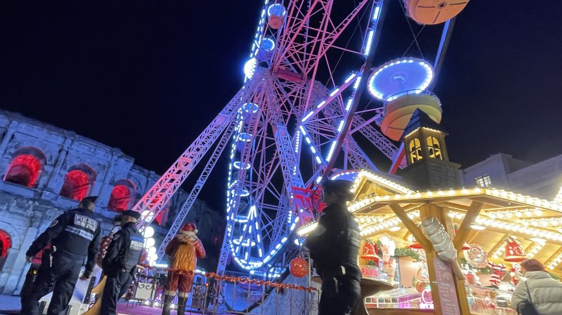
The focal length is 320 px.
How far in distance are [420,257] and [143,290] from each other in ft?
24.6

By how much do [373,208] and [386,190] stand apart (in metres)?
1.02

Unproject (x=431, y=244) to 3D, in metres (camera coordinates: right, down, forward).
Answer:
(2.64, 1.57, 6.19)

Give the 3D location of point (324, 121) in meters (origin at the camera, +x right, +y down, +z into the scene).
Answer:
(2.21, -1.89, 17.47)

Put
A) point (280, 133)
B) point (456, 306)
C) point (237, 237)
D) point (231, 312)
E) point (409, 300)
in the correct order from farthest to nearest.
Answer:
point (237, 237) → point (280, 133) → point (231, 312) → point (409, 300) → point (456, 306)

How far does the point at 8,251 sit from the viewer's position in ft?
50.7

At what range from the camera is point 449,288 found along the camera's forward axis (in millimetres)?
5827

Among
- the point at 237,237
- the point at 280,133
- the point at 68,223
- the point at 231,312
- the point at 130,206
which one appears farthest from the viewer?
the point at 237,237

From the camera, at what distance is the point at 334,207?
9.06ft

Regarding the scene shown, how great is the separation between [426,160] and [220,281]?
6179 mm

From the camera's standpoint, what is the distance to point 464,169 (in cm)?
2578

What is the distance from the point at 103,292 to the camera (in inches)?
142

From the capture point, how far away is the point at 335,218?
269cm

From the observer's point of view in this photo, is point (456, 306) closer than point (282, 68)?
Yes

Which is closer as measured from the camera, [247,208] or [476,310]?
[476,310]

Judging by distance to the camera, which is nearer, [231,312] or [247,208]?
[231,312]

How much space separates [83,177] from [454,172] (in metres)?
21.9

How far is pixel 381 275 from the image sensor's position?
7911 mm

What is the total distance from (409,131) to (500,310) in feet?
17.0

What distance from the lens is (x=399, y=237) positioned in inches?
357

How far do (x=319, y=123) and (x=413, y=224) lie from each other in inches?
418

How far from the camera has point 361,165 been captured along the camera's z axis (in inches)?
581

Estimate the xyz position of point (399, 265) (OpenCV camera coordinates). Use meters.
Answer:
(3.00, 2.81, 8.84)
